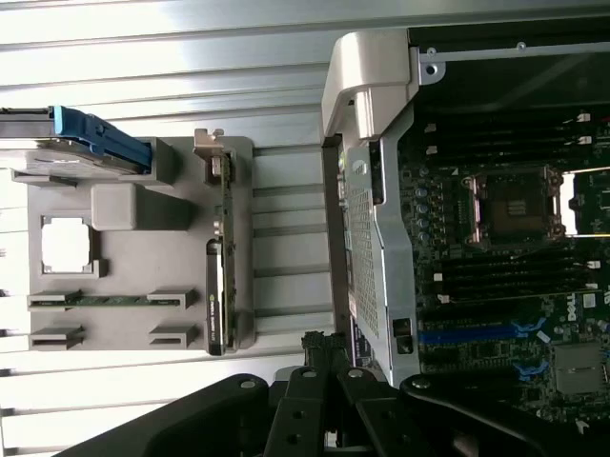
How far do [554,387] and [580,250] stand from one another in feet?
0.444

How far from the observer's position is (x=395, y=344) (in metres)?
0.206

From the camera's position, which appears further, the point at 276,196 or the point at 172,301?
the point at 276,196

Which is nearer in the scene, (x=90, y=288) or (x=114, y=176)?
(x=114, y=176)

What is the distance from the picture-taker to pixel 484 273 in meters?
0.353

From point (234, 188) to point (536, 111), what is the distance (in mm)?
294

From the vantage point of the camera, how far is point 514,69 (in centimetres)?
23.5

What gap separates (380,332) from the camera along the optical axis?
0.223 meters

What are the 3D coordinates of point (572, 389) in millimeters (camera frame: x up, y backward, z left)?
(-151, -357, -258)

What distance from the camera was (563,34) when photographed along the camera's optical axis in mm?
204

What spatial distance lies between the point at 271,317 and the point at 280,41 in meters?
0.273

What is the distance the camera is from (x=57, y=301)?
13.39 inches

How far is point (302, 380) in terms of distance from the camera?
0.106 metres

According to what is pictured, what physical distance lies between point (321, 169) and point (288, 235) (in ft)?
0.238

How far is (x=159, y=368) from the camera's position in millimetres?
373

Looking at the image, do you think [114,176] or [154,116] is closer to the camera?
[114,176]

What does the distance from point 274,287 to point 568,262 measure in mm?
283

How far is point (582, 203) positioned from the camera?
35.7cm

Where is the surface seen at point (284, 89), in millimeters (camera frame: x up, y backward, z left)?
(142, -369, 19)

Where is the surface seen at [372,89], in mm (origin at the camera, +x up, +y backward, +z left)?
(79, -204, -37)

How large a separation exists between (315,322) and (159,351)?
158mm
